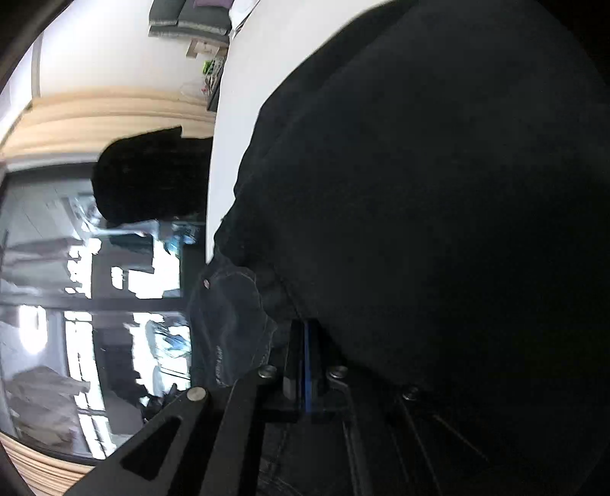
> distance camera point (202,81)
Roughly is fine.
Approx. 53 inches
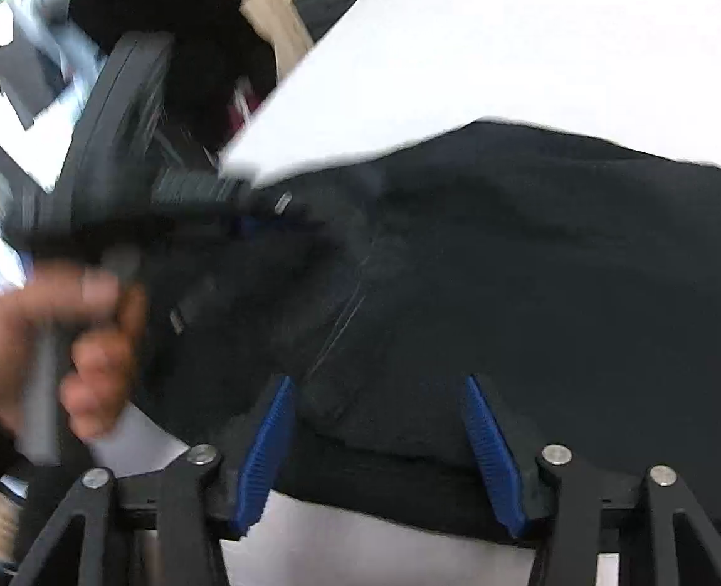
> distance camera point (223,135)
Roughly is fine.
Approx. 55 inches
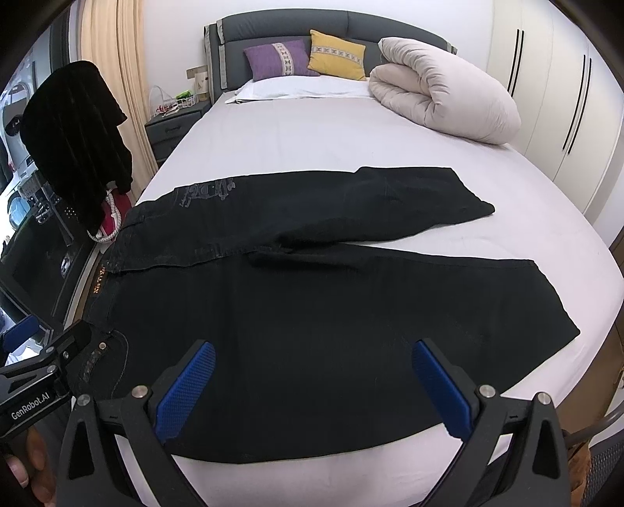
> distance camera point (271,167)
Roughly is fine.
Approx. 18 inches
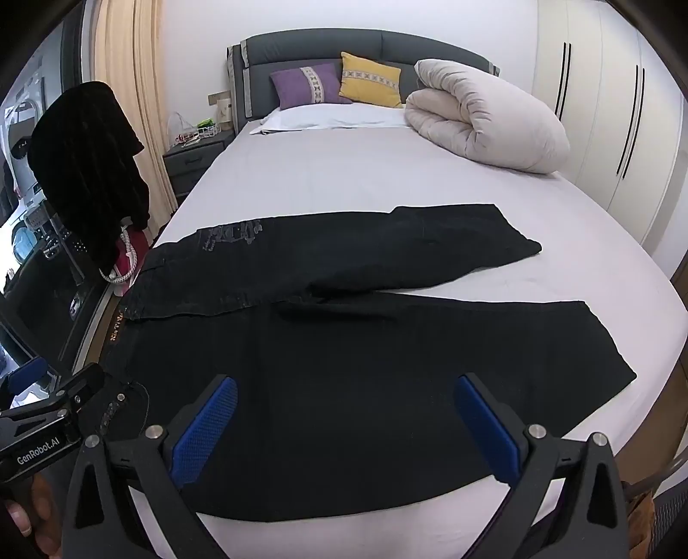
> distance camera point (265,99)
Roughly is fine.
Approx. 55 inches
